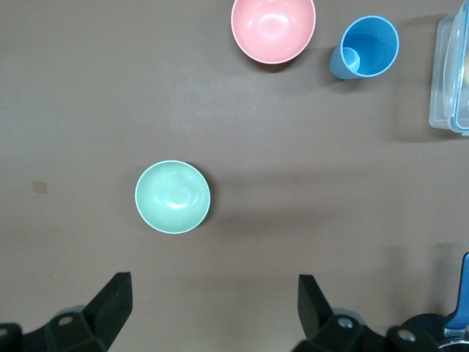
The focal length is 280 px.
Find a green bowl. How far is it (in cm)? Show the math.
Pixel: (171, 190)
Endpoints: (135, 196), (209, 196)
Span in pixels = 209 − 135 = 74 px
Actual span ≈ 13.5 cm
Distance from the camera = focal length × actual span / span in pixels = 280 × 13.5 / 74 = 51.1 cm
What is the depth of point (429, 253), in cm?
55.7
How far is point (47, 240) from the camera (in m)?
0.58
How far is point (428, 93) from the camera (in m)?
0.50
